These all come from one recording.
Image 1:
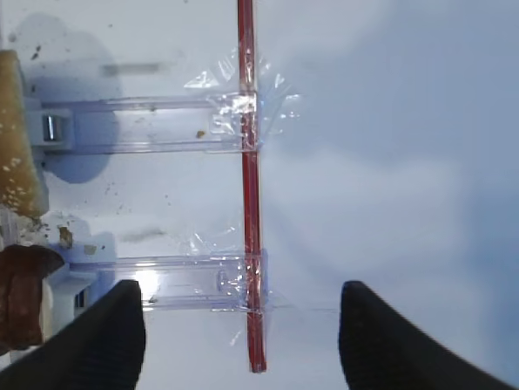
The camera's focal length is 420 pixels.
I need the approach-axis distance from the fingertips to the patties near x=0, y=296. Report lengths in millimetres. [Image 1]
The patties near x=0, y=296 is 99mm ahead.
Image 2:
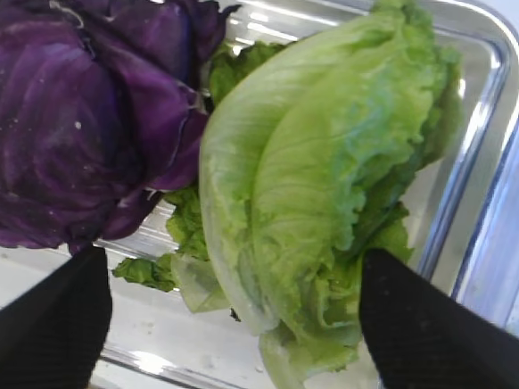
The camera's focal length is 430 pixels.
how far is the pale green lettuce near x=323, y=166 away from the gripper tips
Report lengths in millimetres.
The fingertips are 40mm from the pale green lettuce near x=323, y=166.
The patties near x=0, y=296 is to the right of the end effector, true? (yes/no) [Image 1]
No
